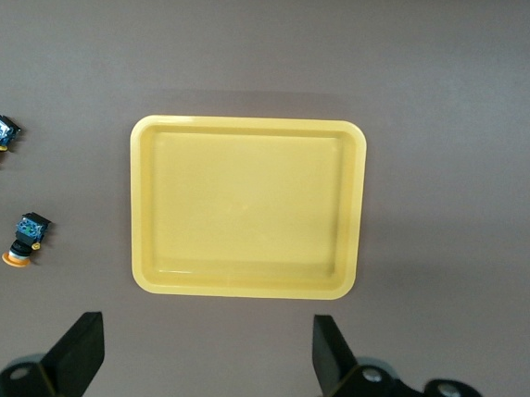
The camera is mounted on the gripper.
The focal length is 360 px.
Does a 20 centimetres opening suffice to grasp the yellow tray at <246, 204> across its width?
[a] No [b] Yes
a
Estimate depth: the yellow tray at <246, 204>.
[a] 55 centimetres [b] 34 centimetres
a
